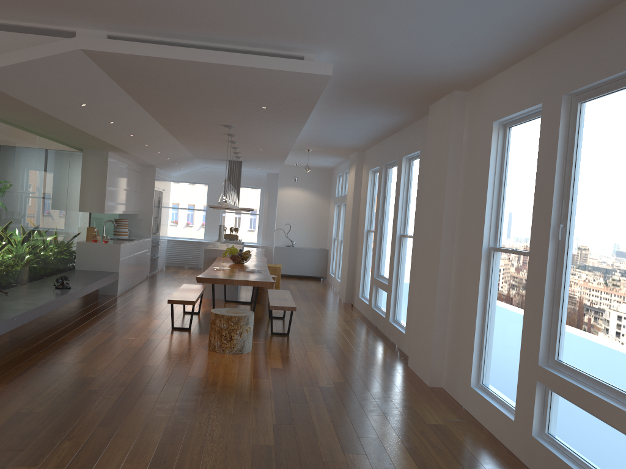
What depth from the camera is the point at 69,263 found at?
27.2 ft

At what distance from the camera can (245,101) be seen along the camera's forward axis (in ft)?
17.0

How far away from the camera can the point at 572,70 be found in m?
3.24

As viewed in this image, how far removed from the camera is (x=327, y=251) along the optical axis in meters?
13.1

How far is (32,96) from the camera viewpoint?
4573 mm

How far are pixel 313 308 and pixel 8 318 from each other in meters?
4.92

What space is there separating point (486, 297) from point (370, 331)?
3.16 m

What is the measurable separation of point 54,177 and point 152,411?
476 cm

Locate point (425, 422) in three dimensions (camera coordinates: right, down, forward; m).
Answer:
(0.84, 1.41, 4.05)

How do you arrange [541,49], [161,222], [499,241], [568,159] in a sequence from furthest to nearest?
1. [161,222]
2. [499,241]
3. [541,49]
4. [568,159]

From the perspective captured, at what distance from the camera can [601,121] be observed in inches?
120

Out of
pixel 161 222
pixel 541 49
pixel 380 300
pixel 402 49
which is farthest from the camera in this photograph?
pixel 161 222

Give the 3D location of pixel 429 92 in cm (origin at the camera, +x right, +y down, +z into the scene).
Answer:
(108, -132, 502)

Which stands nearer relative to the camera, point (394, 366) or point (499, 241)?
point (499, 241)

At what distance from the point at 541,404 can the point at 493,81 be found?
8.16 ft

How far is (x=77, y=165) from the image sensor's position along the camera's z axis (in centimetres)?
834

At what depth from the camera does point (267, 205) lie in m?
13.8

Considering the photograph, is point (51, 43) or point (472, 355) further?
point (472, 355)

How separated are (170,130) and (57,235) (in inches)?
87.1

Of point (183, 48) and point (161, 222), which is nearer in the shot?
point (183, 48)

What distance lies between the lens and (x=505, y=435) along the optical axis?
3.73 m

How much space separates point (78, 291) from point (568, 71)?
5.80 m

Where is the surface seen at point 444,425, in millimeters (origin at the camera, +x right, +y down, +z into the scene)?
(975, 1419, 4013)
